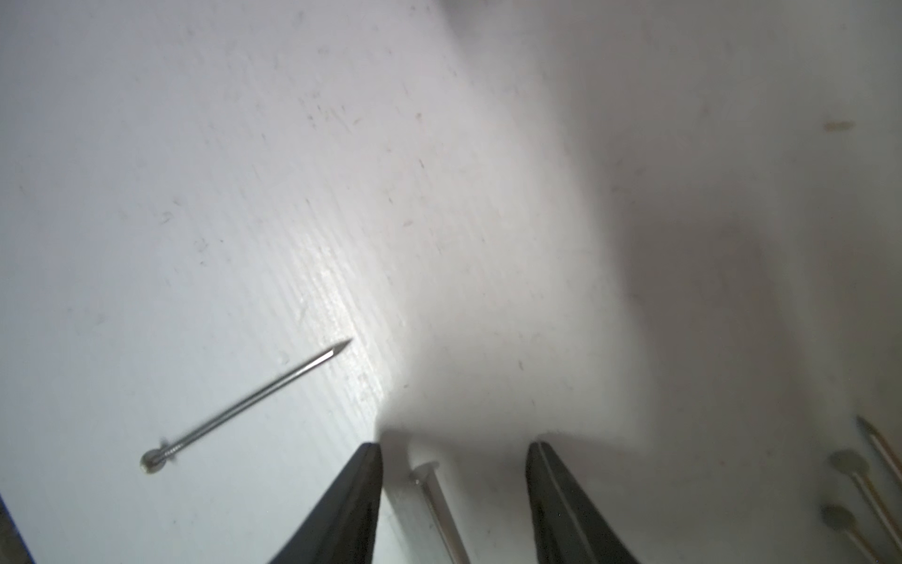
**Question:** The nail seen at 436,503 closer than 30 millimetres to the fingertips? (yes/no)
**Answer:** Yes

